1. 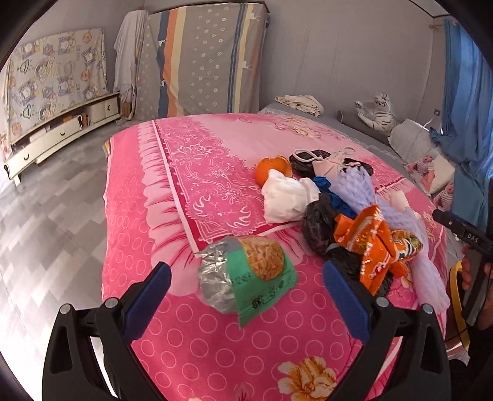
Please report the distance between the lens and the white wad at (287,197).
0.200 meters
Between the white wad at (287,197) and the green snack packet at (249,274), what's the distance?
0.117 meters
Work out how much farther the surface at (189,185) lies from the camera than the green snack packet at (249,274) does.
0.138 meters
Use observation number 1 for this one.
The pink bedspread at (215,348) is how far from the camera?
0.105 meters
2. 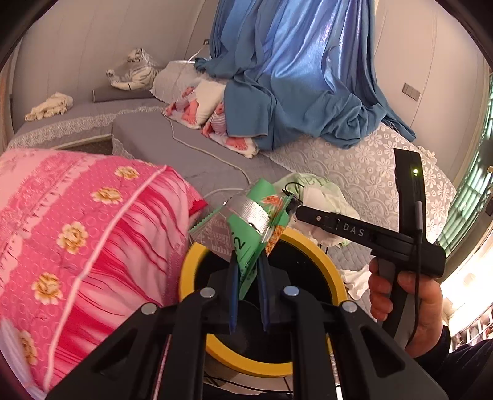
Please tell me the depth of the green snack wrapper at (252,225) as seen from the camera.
0.117 meters
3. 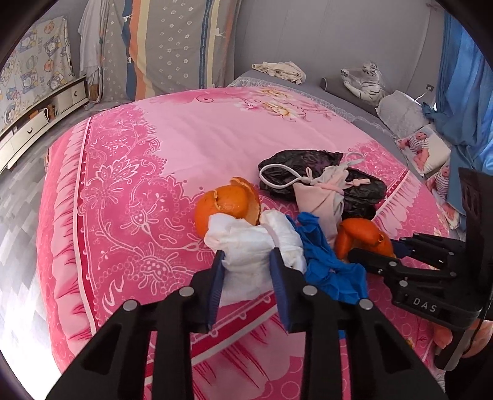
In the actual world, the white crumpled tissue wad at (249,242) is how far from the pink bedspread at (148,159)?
0.176 meters
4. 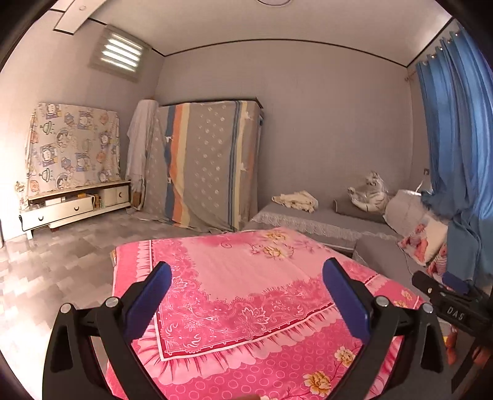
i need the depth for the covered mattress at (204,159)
2.222 meters
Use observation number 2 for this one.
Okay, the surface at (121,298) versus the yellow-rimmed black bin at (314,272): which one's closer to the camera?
the surface at (121,298)
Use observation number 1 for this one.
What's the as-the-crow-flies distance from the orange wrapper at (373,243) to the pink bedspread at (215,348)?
0.133 meters
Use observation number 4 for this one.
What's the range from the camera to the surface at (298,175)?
2.428 meters
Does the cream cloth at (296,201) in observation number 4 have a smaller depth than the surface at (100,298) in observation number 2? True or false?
false
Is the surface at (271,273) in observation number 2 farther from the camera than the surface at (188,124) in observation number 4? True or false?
false
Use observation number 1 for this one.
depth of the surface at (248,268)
0.102 meters
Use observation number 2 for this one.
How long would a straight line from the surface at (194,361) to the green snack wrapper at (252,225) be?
0.086 meters
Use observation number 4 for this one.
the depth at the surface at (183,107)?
2.174 meters
